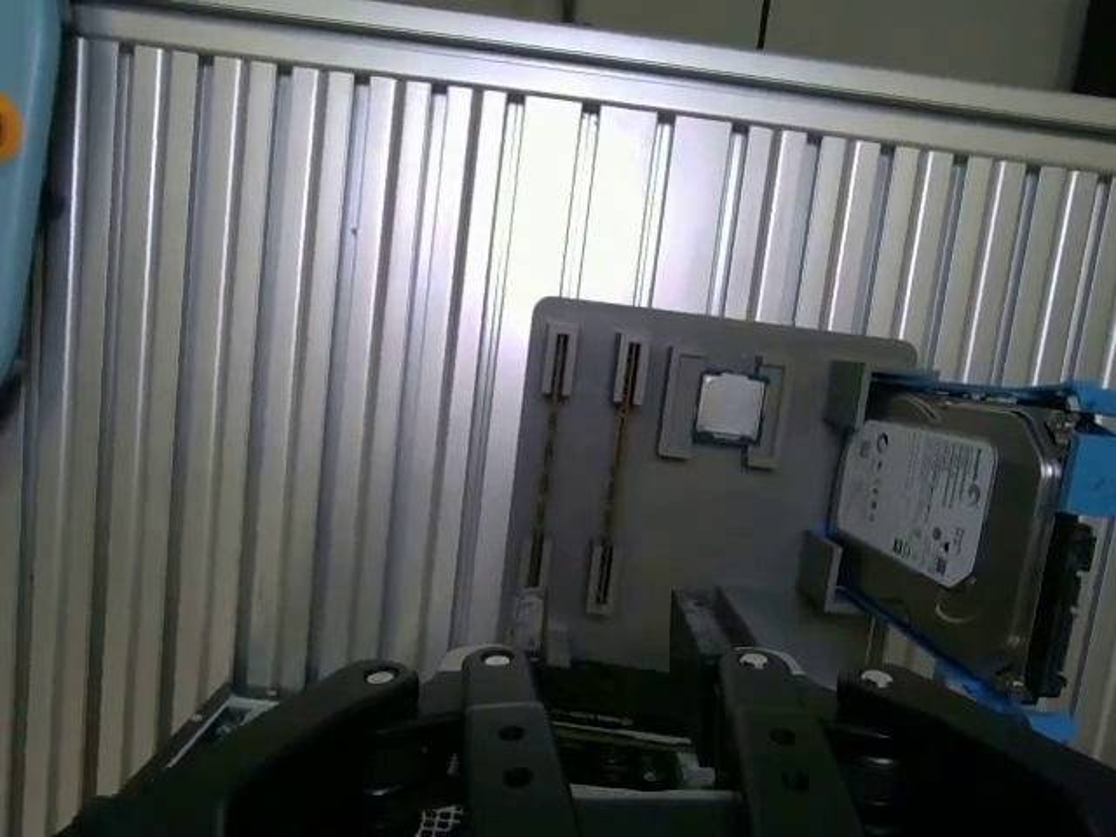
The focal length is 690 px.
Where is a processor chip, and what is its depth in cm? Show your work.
Position in the image: (731, 407)
Opposite edges: (725, 442), (734, 374)
Size in the image = √((734 - 725)² + (442 - 374)²) = 69 px
True size ≈ 3.5 cm
Distance from the camera = focal length · true size / size in the image = 690 · 3.5 / 69 = 35.0 cm
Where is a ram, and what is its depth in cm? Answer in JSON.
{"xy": [544, 457], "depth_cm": 36.2}
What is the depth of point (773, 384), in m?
0.355
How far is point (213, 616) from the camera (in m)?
0.379
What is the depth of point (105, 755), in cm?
38.7
